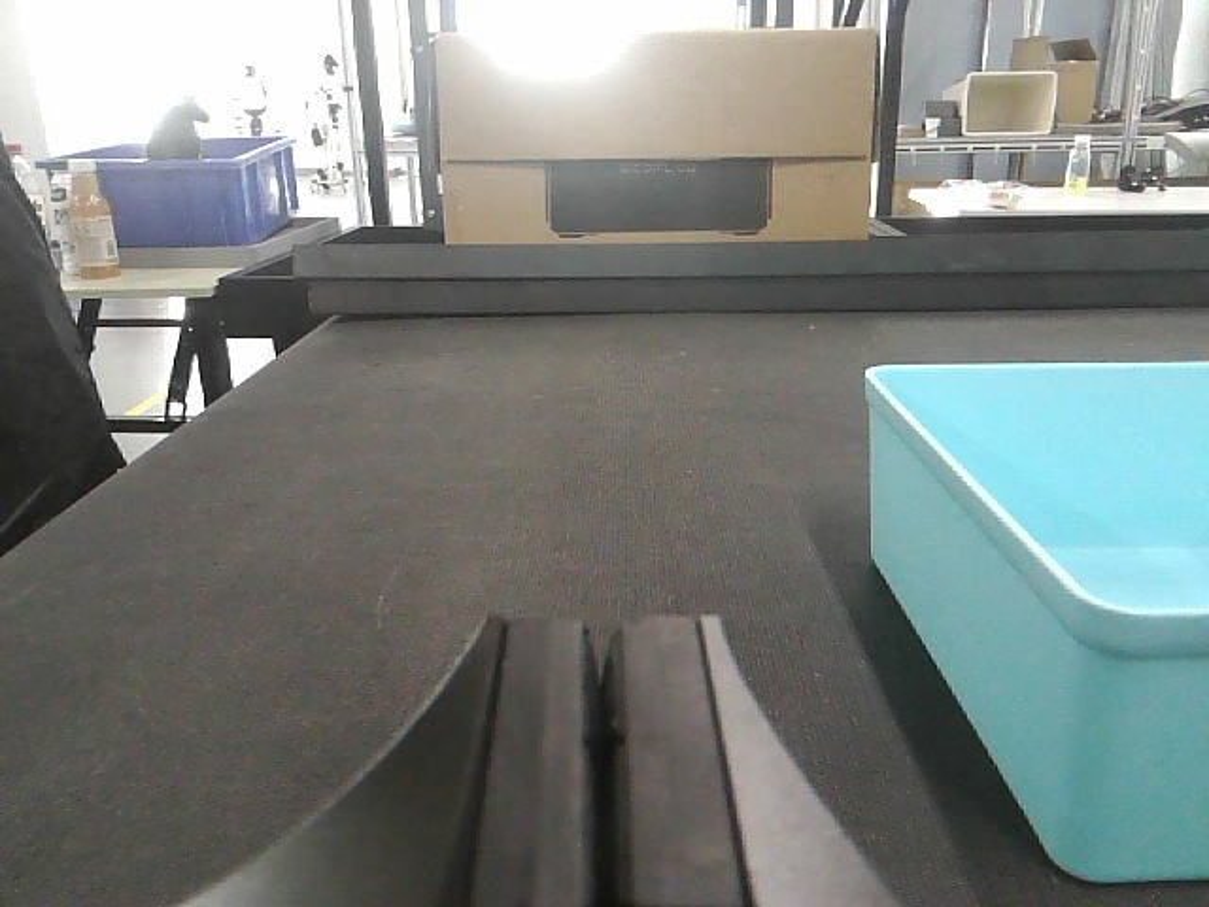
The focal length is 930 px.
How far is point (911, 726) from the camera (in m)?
0.354
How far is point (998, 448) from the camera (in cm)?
47.7
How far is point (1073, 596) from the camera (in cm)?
25.2
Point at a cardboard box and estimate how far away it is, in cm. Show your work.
Position in the image: (652, 133)
Endpoints: (441, 138), (872, 134)
Size in pixels = √((872 − 441)² + (138 − 134)²) = 431 px
True size ≈ 50.7 cm
Distance = focal length × true size / size in pixels = 930 × 50.7 / 431 = 109.4 cm
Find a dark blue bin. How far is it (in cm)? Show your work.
Position in the image: (180, 189)
Endpoints: (167, 156), (170, 247)
Size in pixels = √((170 − 167)² + (247 − 156)²) = 91 px
True size ≈ 16.6 cm
Distance = focal length × true size / size in pixels = 930 × 16.6 / 91 = 169.6 cm
